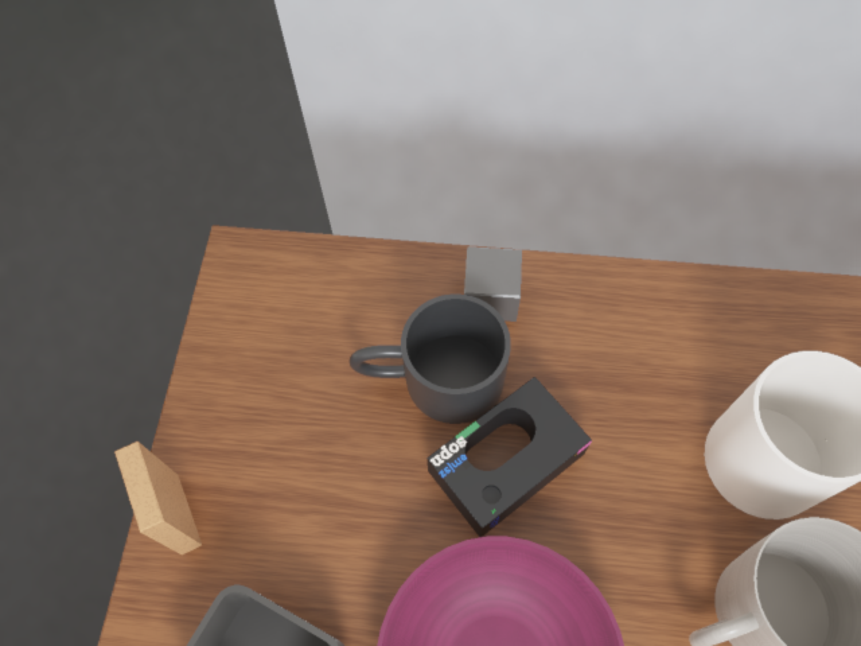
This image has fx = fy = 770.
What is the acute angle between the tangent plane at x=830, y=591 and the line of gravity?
4°

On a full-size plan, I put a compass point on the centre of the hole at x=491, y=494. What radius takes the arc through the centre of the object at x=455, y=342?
108 mm

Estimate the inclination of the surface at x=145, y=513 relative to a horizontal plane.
0°

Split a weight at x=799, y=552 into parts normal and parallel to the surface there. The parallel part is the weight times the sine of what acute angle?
86°

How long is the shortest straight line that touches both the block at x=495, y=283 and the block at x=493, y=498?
64 mm

